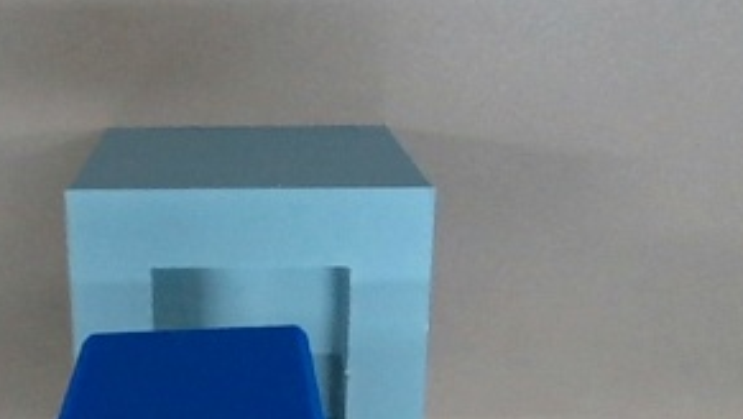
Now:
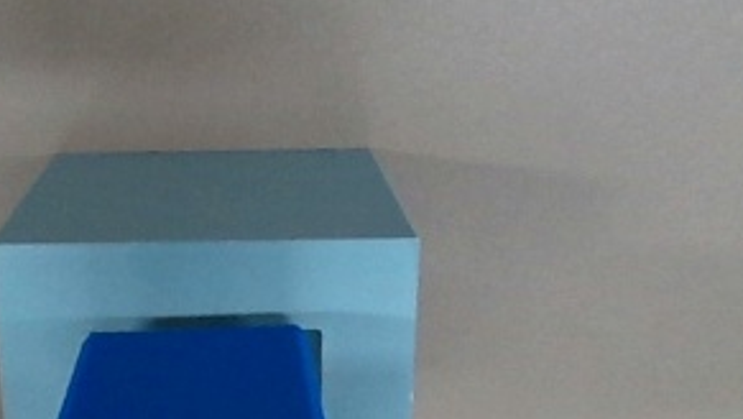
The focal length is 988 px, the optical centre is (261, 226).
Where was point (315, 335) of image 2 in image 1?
[344, 273]
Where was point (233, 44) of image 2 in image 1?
[266, 32]
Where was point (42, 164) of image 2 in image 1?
[94, 138]
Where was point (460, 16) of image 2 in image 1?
[467, 9]
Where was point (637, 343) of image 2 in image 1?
[623, 305]
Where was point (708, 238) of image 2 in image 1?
[686, 210]
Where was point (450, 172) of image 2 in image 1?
[457, 148]
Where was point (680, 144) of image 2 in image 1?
[661, 125]
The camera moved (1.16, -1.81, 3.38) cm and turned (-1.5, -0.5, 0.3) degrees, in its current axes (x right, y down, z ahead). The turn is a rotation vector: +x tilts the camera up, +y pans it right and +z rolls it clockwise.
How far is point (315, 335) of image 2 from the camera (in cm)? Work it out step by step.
Match in image 1: (344, 273)
Lens distortion: small
Without the rotation = (344, 273) rotated by (1.5, 0.5, -0.3) degrees = (353, 247)
Shift in y = 247 - 335 = -88 px
Pixels from centre = 247 - 226 = 21 px
Depth = (focal length * move down - pixels from centre * move ahead) / shift = (988 * (-1.81) - 21 * 3.38) / (-88) = (-1788.28 - 70.98) / (-88) = -1859.26 / (-88) = 21.1 cm
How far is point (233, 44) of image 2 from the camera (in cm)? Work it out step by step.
Match in image 1: (266, 32)
Lens distortion: small
Without the rotation = (266, 32) rotated by (1.5, 0.5, -0.3) degrees = (274, 5)
Shift in x = 274 - 233 = 41 px
Pixels from centre = 274 - 261 = 13 px
Depth = (focal length * move right - pixels from centre * move ahead) / shift = (988 * 1.16 - 13 * 3.38) / 41 = (1146.08 - 43.94) / 41 = 1102.14 / 41 = 26.9 cm
